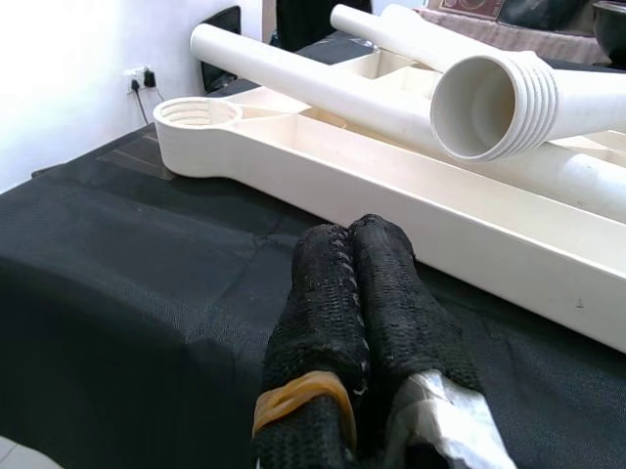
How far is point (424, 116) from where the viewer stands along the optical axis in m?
0.212

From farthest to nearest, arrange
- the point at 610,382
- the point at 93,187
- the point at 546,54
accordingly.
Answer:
the point at 546,54 → the point at 93,187 → the point at 610,382

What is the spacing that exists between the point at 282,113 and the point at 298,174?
66 mm

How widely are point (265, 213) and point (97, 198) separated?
86 millimetres

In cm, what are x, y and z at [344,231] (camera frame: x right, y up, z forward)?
(0.7, 0.0, 8.6)

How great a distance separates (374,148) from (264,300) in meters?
0.114

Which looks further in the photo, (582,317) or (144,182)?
(144,182)

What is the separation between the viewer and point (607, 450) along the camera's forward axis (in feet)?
0.423

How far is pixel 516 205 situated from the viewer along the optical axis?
0.647ft

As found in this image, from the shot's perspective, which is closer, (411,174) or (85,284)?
(85,284)

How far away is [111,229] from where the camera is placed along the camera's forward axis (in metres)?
0.183

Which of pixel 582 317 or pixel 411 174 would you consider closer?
pixel 582 317

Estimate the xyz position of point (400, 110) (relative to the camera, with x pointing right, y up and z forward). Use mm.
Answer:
(48, 65, 217)

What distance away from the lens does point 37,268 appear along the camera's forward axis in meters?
0.160

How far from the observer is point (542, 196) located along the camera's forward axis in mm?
192

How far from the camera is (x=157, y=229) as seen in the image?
186 mm

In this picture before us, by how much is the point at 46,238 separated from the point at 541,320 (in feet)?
0.718

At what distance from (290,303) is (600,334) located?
0.495 feet

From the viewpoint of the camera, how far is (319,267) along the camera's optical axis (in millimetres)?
70

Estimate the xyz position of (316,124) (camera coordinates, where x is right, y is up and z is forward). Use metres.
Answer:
(0.002, 0.064, 0.243)

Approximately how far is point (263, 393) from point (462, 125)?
17.0 centimetres

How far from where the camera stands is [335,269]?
0.070 m

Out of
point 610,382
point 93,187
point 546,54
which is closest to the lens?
point 610,382
